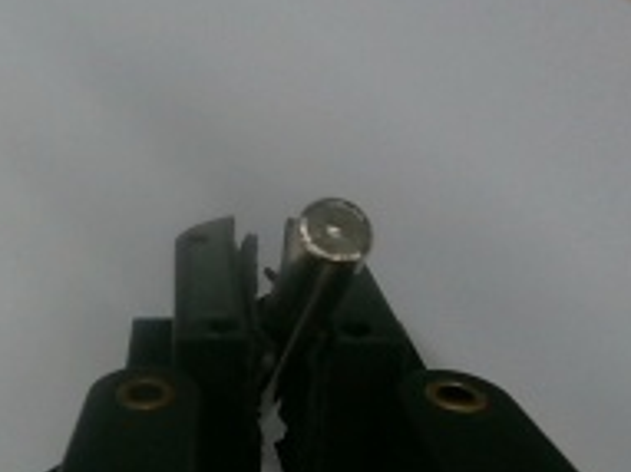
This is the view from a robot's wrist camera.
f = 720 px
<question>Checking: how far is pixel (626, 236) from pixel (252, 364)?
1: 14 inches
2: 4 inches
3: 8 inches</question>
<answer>2</answer>
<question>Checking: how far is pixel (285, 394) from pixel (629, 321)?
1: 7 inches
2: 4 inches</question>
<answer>2</answer>
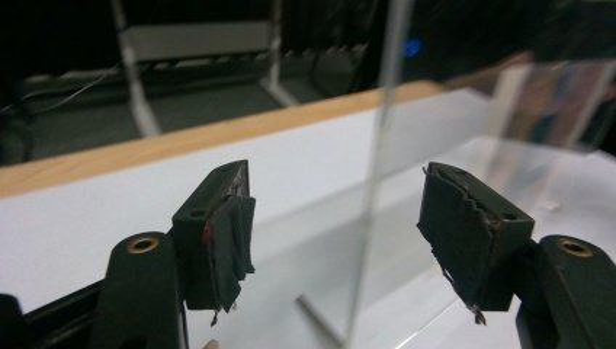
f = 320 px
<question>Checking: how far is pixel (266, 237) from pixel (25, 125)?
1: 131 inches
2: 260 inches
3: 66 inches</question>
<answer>3</answer>
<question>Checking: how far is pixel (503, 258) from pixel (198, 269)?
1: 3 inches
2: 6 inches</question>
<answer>1</answer>
